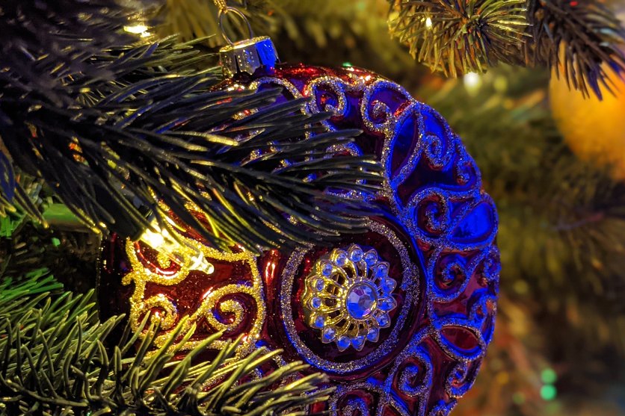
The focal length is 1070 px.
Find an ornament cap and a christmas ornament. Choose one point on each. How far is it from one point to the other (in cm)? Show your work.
Ornament cap: at (247, 56), depth: about 23.9 cm
Christmas ornament: at (347, 284), depth: about 23.6 cm
Gap in the image plane: about 5.6 cm
Depth gap = 23.9 - 23.6 = 0.3 cm
Total distance = sqrt(gap in the image plane^2 + depth gap^2) = sqrt(5.6^2 + 0.3^2) = 5.6 cm
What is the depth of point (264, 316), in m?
0.234
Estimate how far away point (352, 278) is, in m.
0.237
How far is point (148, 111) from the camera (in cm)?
19.4
